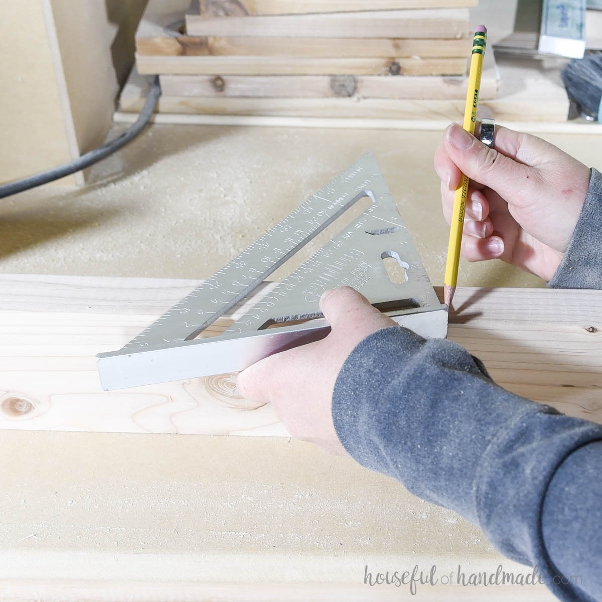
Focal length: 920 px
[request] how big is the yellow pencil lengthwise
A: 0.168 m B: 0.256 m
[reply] A
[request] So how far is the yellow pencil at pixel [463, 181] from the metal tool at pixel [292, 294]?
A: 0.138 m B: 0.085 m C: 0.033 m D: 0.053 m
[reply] A
